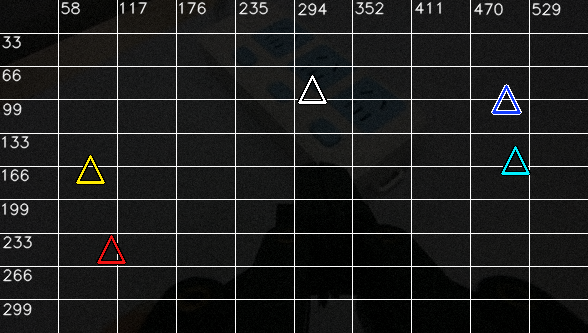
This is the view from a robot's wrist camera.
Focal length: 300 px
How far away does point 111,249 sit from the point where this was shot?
Around 17.3 centimeters
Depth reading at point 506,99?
Around 21.8 centimeters
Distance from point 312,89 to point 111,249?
Around 15.2 centimeters
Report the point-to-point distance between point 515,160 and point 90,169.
Around 28.0 centimeters
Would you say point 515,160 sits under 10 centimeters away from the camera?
No
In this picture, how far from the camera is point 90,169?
Around 20.3 centimeters
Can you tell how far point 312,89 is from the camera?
Around 18.9 centimeters
